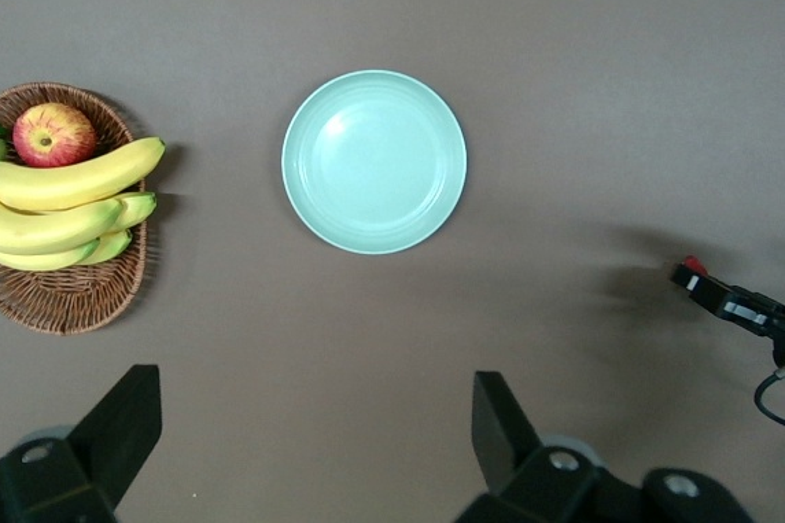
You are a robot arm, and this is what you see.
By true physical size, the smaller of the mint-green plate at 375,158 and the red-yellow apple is the red-yellow apple.
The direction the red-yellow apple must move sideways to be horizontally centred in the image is right.
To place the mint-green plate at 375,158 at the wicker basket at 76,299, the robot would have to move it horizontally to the left in the image.
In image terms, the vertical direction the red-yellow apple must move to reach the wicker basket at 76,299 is down.
